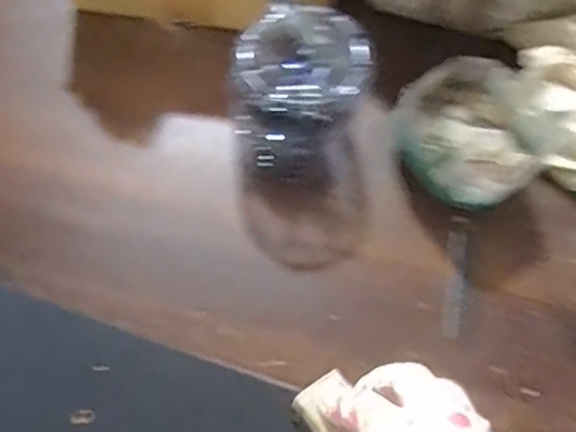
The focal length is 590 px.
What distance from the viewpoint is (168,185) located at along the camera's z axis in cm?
47.8

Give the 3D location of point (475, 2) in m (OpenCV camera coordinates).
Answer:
(0.156, -0.181, 0.507)

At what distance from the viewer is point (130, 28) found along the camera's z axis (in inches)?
20.93

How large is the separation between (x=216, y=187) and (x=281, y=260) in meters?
0.079

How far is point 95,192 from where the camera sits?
1.573ft

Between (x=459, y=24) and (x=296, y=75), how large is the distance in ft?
0.628

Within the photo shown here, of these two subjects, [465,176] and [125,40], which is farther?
[125,40]

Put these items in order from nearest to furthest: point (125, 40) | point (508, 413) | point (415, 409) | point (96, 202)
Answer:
point (415, 409), point (508, 413), point (96, 202), point (125, 40)

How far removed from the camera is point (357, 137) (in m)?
0.496

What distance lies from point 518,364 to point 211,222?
9.71 inches

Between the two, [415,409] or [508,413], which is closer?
[415,409]

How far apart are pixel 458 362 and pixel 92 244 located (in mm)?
291

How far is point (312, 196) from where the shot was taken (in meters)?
0.482

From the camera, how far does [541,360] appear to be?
45.0 centimetres

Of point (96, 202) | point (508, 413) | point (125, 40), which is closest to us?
point (508, 413)

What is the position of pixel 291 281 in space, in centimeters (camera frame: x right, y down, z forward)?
(0.1, 5.1, 46.2)

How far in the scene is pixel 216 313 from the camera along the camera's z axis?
1.462 ft

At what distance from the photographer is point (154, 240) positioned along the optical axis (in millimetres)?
462

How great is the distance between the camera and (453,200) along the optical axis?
44.9 cm

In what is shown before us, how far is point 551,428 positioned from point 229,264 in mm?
249

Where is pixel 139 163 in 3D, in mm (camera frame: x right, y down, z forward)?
(-126, -45, 486)

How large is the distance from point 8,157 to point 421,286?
363 mm
